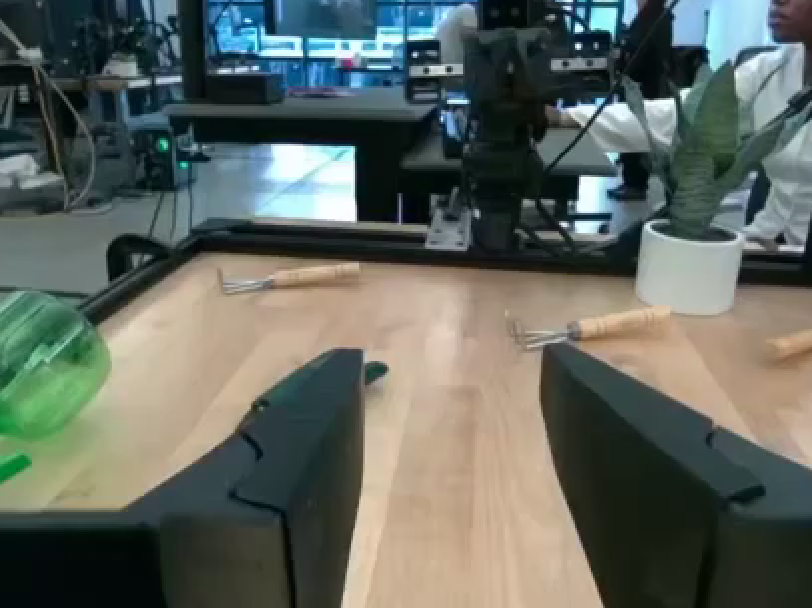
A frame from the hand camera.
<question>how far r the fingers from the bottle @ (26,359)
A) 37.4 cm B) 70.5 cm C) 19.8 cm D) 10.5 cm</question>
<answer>A</answer>
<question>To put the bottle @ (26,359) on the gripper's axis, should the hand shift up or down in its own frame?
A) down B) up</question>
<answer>A</answer>
